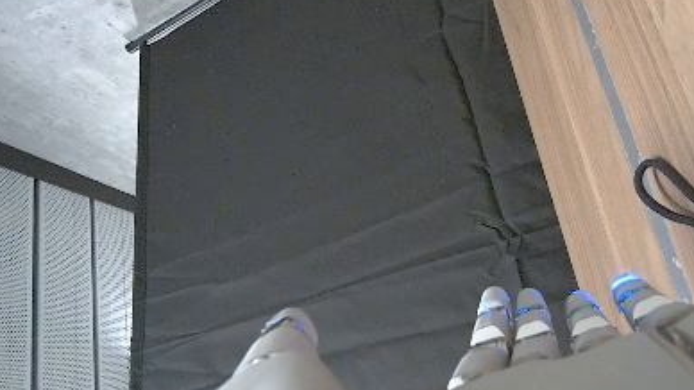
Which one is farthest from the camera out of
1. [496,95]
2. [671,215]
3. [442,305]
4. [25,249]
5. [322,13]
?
[25,249]

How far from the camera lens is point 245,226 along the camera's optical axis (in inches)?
33.61

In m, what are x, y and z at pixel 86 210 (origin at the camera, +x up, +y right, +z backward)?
(-0.076, -0.992, -1.780)

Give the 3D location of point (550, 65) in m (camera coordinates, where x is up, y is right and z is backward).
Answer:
(0.120, 0.206, -0.392)

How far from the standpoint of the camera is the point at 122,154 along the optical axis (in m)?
1.693

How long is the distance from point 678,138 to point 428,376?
1.655 feet

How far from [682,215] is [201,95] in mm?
1022

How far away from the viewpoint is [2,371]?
1.340 m

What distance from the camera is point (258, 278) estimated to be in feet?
2.614

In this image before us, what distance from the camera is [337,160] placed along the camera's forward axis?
2.637 feet

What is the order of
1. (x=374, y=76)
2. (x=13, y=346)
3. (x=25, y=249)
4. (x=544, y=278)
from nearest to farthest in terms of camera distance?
(x=544, y=278) → (x=374, y=76) → (x=13, y=346) → (x=25, y=249)

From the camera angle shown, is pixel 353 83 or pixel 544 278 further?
pixel 353 83

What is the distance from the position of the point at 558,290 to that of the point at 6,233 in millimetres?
1685

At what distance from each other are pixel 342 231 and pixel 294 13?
0.503 m

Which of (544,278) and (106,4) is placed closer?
(544,278)

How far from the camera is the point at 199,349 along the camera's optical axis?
2.615 feet

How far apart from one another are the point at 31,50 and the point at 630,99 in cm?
144.6

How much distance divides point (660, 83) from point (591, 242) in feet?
0.678

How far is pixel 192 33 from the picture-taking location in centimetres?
114.8

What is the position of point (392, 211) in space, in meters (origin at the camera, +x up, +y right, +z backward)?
(-0.030, 0.085, -0.709)

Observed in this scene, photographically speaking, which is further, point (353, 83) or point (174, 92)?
point (174, 92)

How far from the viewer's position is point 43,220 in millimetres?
1616

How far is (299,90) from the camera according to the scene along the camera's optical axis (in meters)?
0.907
